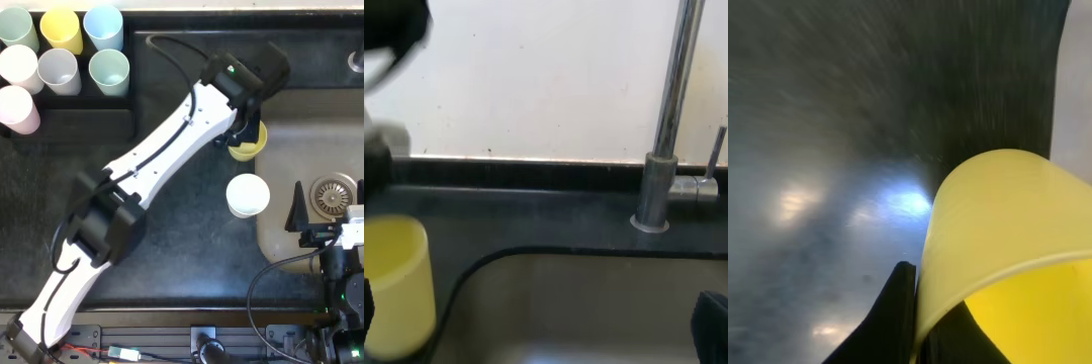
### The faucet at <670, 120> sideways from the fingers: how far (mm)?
145mm right.

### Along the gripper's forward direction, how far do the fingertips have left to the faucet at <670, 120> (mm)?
283mm.

